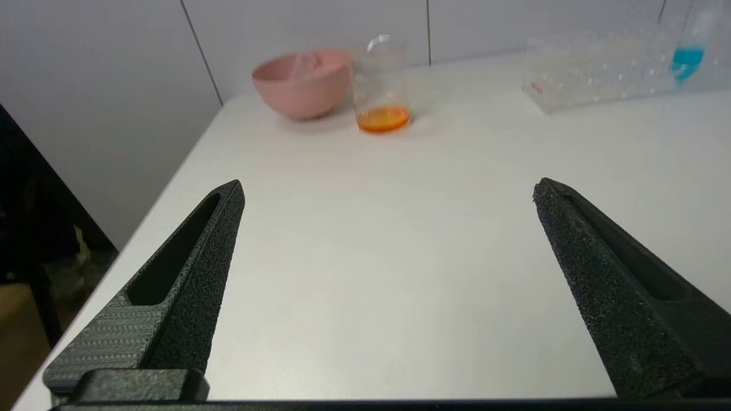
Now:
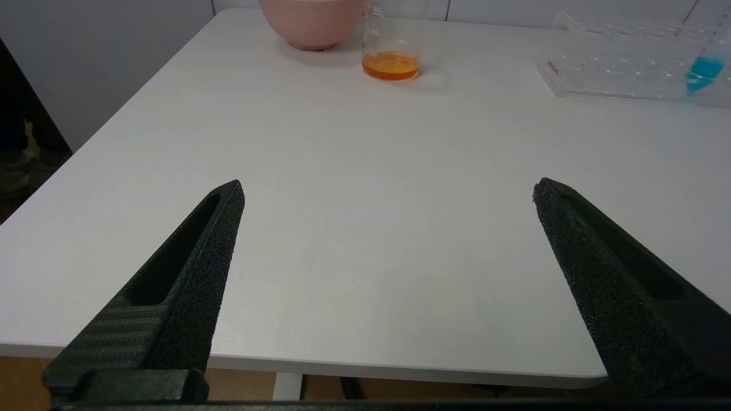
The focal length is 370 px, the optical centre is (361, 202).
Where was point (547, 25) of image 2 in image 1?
[527, 47]
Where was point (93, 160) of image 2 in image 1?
[132, 259]
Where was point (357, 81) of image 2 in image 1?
[355, 139]
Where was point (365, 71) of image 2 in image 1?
[361, 128]
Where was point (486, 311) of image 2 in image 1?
[508, 342]
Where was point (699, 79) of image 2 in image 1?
[683, 69]
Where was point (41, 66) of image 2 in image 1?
[83, 179]
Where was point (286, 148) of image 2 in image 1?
[299, 216]
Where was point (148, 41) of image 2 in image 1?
[168, 139]
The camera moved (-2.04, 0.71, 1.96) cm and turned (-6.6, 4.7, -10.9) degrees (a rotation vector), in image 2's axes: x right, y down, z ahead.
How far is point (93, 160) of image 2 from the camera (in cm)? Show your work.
Match in image 1: (132, 259)
Lens distortion: small
Without the rotation = (132, 259) rotated by (6.6, -4.7, 10.9) degrees = (86, 169)
Disparity in y = 169 − 160 = 9 px, too small to triangulate
Depth by eye ≈ 32.7 cm
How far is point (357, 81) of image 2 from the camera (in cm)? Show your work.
Match in image 1: (355, 139)
Lens distortion: small
Without the rotation = (355, 139) rotated by (6.6, -4.7, 10.9) degrees = (341, 91)
Disparity in x = 341 − 357 = -16 px
Pixels from centre = 341 − 361 = -20 px
Depth = (focal length × move right − pixels from centre × move ahead) / disparity = (370 × (-2.04) − (-20) × 1.96) / (-16) = (-754.8 − (-39.2)) / (-16) = -715.6 / (-16) = 44.7 cm
